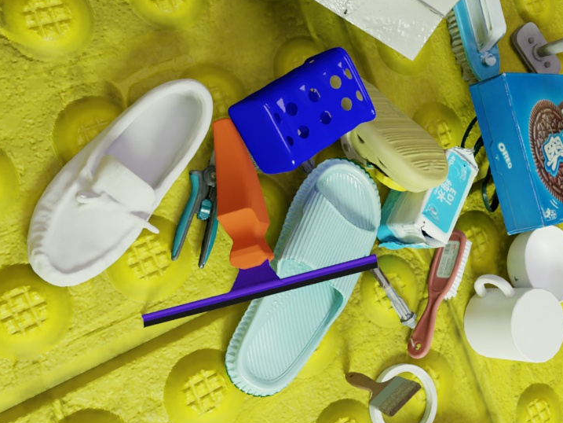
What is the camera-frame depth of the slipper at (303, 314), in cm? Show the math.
Opposite edges: (359, 165), (256, 396)
Actual size parallel to the image plane ≈ 27.0 cm
Size in the image = sqrt((359 - 256)^2 + (396 - 165)^2) = 253 px
Focal length ≈ 720 px
Distance from the camera = focal length * actual size / size in the image = 720 * 27.0 / 253 = 76.8 cm
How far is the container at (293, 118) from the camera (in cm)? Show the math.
Opposite edges: (246, 147), (361, 76)
Actual size parallel to the image plane ≈ 13.8 cm
Size in the image = sqrt((361 - 246)^2 + (147 - 76)^2) = 135 px
Distance from the camera = focal length * actual size / size in the image = 720 * 13.8 / 135 = 73.6 cm
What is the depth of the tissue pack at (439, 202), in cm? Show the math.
Opposite edges: (456, 146), (413, 248)
Actual size parallel to the image plane ≈ 13.3 cm
Size in the image = sqrt((456 - 413)^2 + (248 - 146)^2) = 111 px
Distance from the camera = focal length * actual size / size in the image = 720 * 13.3 / 111 = 86.3 cm
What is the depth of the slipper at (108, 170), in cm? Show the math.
Opposite edges: (30, 266), (212, 97)
Actual size parallel to the image plane ≈ 24.3 cm
Size in the image = sqrt((212 - 30)^2 + (266 - 97)^2) = 248 px
Distance from the camera = focal length * actual size / size in the image = 720 * 24.3 / 248 = 70.5 cm
